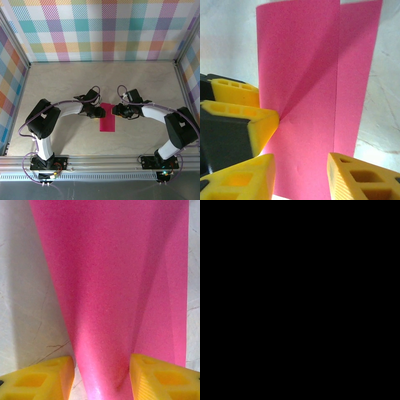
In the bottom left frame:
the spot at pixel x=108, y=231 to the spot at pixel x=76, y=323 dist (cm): 5
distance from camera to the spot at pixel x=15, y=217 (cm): 6
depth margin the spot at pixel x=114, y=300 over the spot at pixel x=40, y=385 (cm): 2
